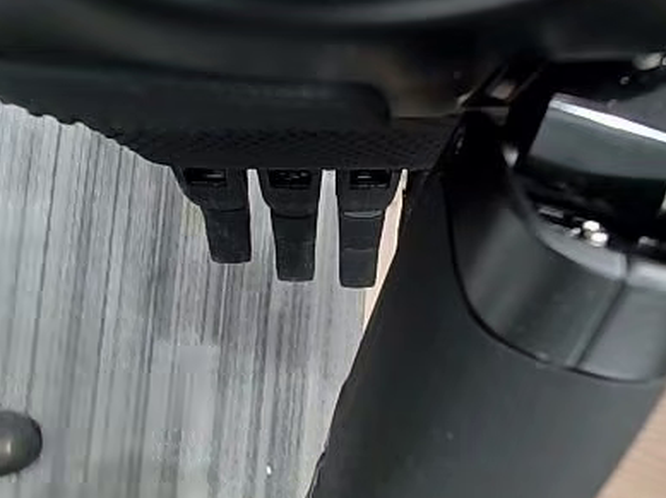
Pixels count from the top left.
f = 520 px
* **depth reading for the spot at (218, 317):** 63.9 centimeters
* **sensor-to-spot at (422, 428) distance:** 6.7 centimeters
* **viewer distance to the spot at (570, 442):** 6.1 centimeters
